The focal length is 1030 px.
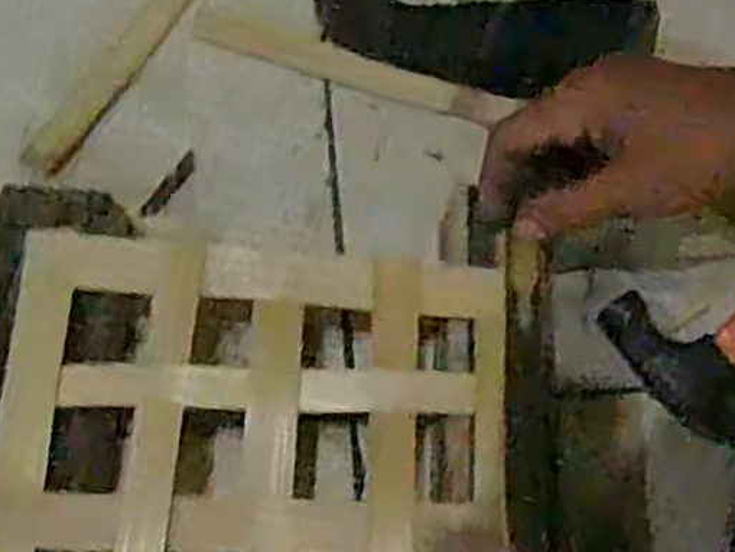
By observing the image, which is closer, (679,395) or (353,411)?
(353,411)

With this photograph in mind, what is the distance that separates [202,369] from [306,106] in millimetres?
174

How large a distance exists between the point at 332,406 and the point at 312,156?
0.517 feet

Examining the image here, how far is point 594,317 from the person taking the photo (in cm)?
49.6

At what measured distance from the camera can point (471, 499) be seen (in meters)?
0.430

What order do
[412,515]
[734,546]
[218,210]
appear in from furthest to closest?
[218,210], [734,546], [412,515]

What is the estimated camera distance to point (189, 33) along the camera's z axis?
0.567 metres

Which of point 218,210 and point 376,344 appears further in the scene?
point 218,210

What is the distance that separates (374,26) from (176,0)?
4.39 inches

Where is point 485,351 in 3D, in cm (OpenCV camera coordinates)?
(5.2, 3.3, 45.3)

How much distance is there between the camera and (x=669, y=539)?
480 millimetres

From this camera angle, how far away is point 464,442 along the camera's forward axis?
1.441 feet

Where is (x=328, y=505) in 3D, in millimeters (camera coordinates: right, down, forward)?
(-16, 96, 430)

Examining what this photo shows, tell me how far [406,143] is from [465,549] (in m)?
0.219

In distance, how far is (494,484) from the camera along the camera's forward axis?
43.2 centimetres

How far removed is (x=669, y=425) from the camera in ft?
1.611

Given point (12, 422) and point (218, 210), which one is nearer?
point (12, 422)

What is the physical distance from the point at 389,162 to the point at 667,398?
0.605 feet

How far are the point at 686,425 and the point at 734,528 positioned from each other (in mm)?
52

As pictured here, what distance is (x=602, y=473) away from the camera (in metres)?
0.487

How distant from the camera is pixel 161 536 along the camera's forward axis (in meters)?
0.422

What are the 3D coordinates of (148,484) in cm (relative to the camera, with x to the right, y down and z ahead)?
(-9.0, 8.6, 42.7)

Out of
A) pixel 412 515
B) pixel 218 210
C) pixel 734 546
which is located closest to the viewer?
pixel 412 515
